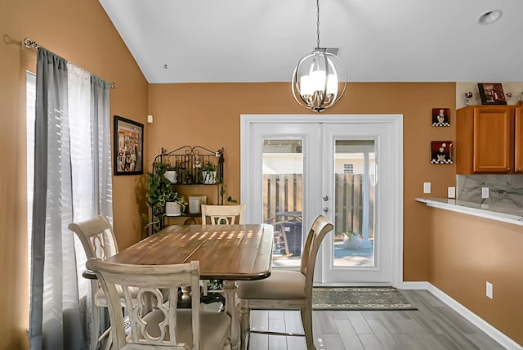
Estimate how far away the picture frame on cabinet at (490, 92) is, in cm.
388.1
